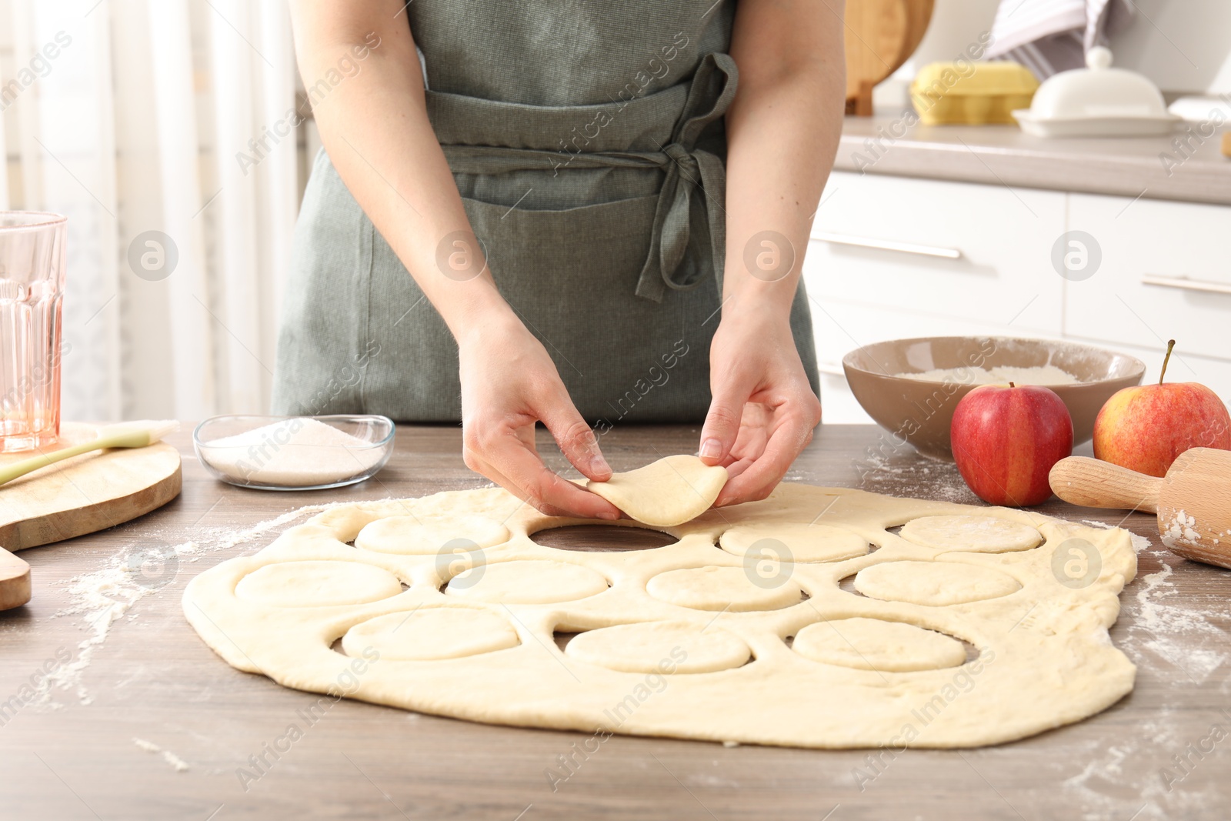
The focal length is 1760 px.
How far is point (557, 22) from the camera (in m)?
1.21
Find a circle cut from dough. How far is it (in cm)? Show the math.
Pixel: (660, 649)
Endpoints: (566, 646), (751, 652)
Apparent size = √((751 − 566)² + (652 − 646)²) = 185 px
Real size ≈ 9.5 cm
Depth = focal length × real size ÷ apparent size = 1760 × 9.5 ÷ 185 = 90.4 cm
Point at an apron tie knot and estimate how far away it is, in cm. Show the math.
Pixel: (691, 191)
Endpoints: (662, 299), (715, 53)
Apparent size = √((715 − 662)² + (299 − 53)²) = 252 px
Real size ≈ 17.7 cm
Depth = focal length × real size ÷ apparent size = 1760 × 17.7 ÷ 252 = 123.6 cm
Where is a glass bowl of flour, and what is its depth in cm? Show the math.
Pixel: (293, 449)
Endpoints: (195, 449), (391, 449)
Apparent size = 391 − 195 = 196 px
Real size ≈ 12.7 cm
Depth = focal length × real size ÷ apparent size = 1760 × 12.7 ÷ 196 = 114.0 cm
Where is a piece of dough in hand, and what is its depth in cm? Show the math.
Pixel: (664, 490)
Endpoints: (588, 488), (725, 482)
Apparent size = √((725 − 588)² + (488 − 482)²) = 137 px
Real size ≈ 8.3 cm
Depth = focal length × real size ÷ apparent size = 1760 × 8.3 ÷ 137 = 106.6 cm
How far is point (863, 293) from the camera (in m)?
2.04
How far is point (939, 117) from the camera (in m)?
2.11
